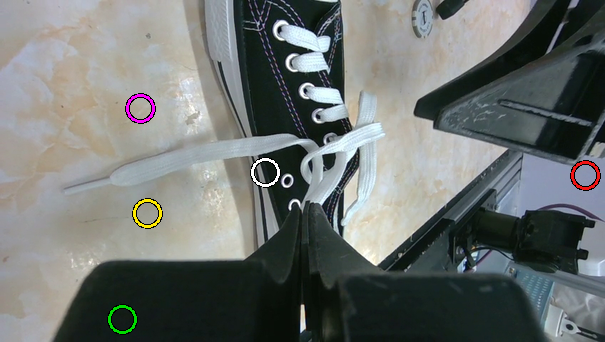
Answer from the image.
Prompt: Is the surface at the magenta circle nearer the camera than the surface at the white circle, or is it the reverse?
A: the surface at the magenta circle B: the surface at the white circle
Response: A: the surface at the magenta circle

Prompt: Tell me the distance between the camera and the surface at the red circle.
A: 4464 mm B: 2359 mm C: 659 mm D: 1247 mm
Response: C: 659 mm

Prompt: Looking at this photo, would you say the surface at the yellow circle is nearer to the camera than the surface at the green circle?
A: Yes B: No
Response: B: No

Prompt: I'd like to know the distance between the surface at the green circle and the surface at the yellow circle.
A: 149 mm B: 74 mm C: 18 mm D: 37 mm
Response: A: 149 mm

